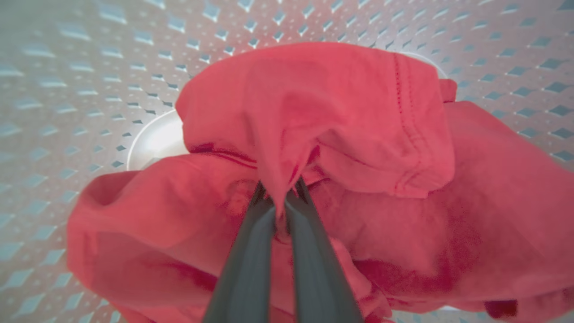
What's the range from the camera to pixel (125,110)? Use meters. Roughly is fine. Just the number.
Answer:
0.12
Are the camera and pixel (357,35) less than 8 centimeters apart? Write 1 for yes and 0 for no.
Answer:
0
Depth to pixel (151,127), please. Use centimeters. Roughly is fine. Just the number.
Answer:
15
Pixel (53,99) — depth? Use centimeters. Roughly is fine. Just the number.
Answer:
8
